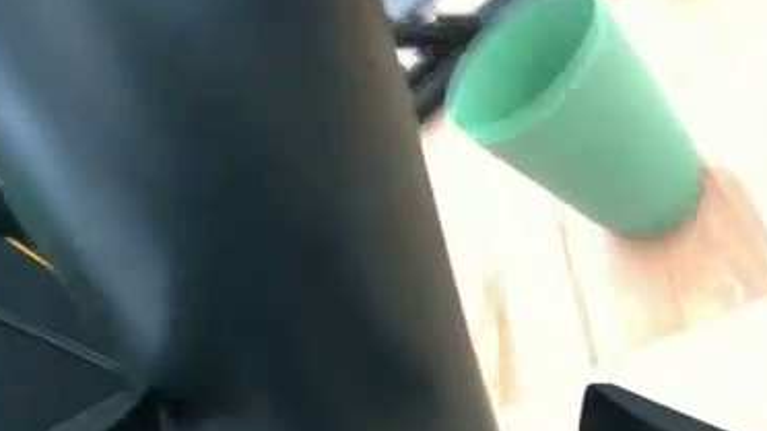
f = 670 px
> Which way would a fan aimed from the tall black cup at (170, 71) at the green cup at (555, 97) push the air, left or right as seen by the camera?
Right.
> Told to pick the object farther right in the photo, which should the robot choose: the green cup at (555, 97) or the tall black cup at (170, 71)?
The green cup.
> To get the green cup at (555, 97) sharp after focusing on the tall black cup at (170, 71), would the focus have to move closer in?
No.
